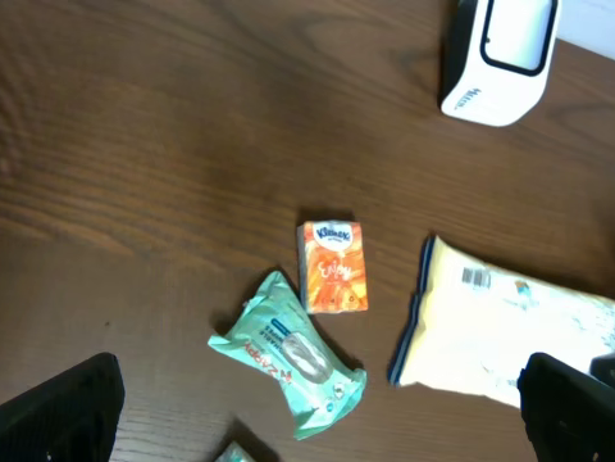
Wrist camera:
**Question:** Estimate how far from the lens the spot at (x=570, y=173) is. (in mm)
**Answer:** approximately 458 millimeters

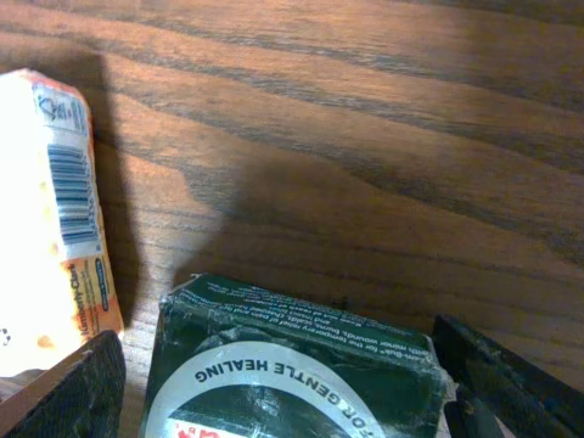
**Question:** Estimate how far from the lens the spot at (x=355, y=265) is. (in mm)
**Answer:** approximately 102 millimeters

